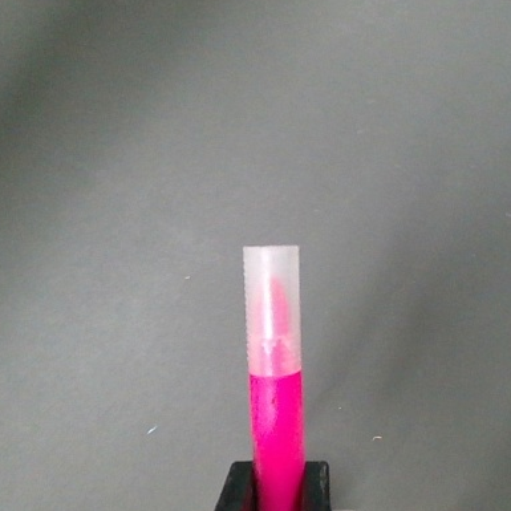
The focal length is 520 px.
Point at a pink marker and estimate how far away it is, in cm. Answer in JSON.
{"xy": [272, 278], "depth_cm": 13.9}
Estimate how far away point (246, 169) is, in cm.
44.7
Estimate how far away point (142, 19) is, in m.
0.429
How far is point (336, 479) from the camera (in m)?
0.478
